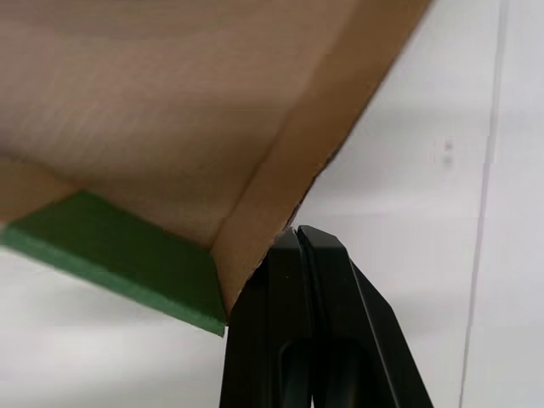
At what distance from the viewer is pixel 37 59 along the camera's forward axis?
8.8cm

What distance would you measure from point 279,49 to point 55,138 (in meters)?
0.073

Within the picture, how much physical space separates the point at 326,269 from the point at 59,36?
0.302ft

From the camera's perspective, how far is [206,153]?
0.109 m

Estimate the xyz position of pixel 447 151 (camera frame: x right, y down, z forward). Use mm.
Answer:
(76, -24, 145)

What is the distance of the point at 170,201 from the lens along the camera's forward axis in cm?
10.5

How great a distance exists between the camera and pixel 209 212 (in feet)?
0.357

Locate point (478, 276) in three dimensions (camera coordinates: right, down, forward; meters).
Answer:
(0.103, 0.036, 0.167)

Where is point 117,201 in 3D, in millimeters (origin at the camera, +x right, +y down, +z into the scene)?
(-47, -1, 100)

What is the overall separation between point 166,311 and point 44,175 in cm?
5.4

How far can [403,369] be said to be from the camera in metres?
0.057

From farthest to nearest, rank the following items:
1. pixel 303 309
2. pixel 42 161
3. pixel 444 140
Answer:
pixel 444 140 → pixel 42 161 → pixel 303 309

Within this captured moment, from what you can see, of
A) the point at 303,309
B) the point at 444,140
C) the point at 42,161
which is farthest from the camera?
the point at 444,140

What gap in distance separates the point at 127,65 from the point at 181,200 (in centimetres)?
4.2

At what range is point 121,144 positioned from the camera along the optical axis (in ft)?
0.329

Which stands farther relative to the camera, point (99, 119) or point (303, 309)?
point (99, 119)

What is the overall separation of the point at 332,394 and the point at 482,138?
0.141 m

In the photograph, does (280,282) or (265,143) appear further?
(265,143)

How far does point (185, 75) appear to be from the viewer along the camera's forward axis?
0.341ft

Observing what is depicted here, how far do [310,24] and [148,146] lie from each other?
0.218 feet

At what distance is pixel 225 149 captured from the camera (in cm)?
11.0

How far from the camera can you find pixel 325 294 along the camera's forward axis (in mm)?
65

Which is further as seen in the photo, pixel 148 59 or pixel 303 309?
pixel 148 59
